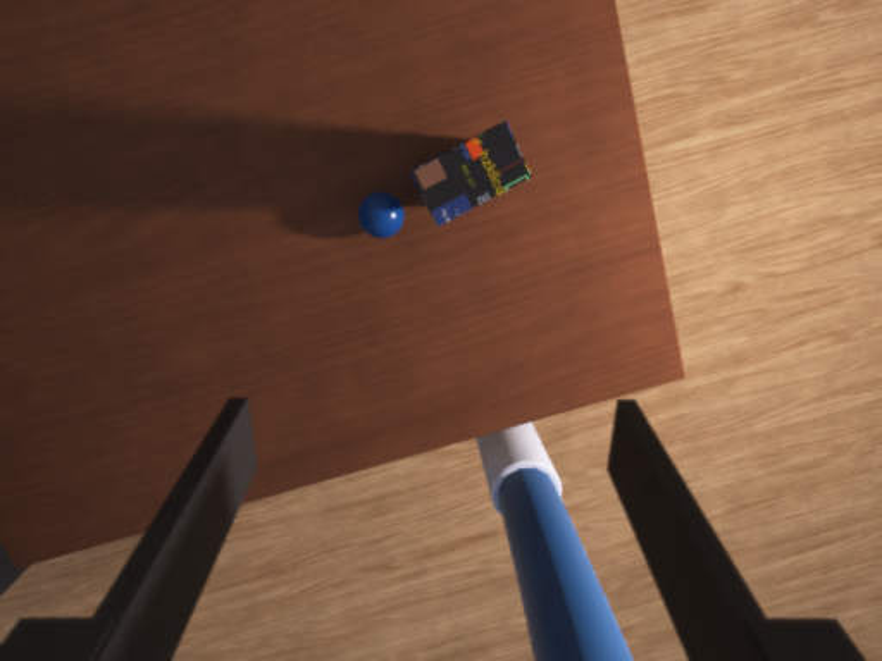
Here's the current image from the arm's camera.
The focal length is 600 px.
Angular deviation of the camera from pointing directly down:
15°
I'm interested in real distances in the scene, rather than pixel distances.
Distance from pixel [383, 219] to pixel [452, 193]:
217 millimeters
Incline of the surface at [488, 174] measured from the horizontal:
0°
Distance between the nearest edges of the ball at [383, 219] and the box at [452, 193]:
23 millimeters
